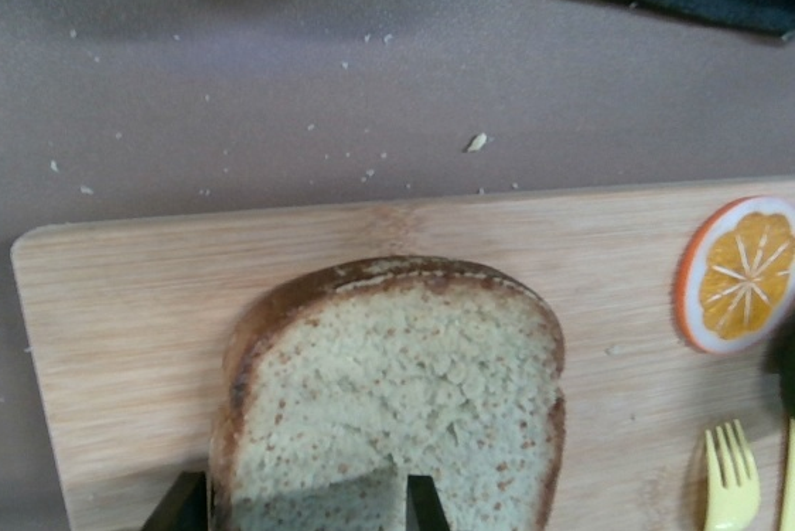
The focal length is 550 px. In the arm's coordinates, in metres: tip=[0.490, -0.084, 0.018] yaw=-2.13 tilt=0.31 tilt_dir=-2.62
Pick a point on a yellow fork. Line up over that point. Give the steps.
Yellow fork: pixel (726, 527)
Spot straight below the gripper: (309, 501)
Error right in the picture ≈ 0.175 m
Error up in the picture ≈ -0.050 m
Picture right, in the arm's axes = (cos(yaw), sin(yaw)) = (cos(-2.13), sin(-2.13)) = (-0.531, -0.848)
Picture up, in the arm's axes = (-sin(yaw), cos(yaw)) = (0.848, -0.531)
Move = error right × picture right + error up × picture up = 0.175 × (-0.531, -0.848) + (-0.050) × (0.848, -0.531) = (-0.135, -0.122) m
Goal = tip + move = (0.490, -0.084) + (-0.135, -0.122) = (0.355, -0.206) m
Distance to move = √((-0.135)² + (-0.122)²) = 0.182 m
Lined up to begin with (within 0.02 m)? 0.182 ≥ 0.02, so no
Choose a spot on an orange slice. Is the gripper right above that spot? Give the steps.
Orange slice: pixel (737, 272)
Spot straight below the gripper: (309, 501)
Error right in the picture ≈ 0.158 m
Error up in the picture ≈ 0.058 m
Picture right, in the arm's axes = (cos(yaw), sin(yaw)) = (cos(-2.13), sin(-2.13)) = (-0.531, -0.848)
Picture up, in the arm's axes = (-sin(yaw), cos(yaw)) = (0.848, -0.531)
Move = error right × picture right + error up × picture up = 0.158 × (-0.531, -0.848) + 0.058 × (0.848, -0.531) = (-0.035, -0.165) m
Goal = tip + move = (0.490, -0.084) + (-0.035, -0.165) = (0.455, -0.249) m
Distance to move = √((-0.035)² + (-0.165)²) = 0.169 m
Lined up (within 0.02 m)? 0.169 ≥ 0.02, so no
